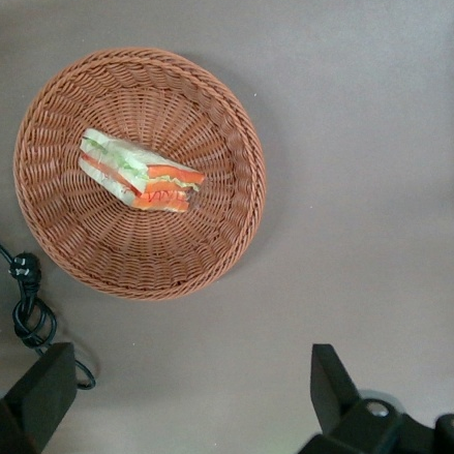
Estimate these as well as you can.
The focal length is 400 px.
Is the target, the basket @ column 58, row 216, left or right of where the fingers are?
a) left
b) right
a

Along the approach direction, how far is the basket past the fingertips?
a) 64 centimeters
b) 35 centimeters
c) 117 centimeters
b

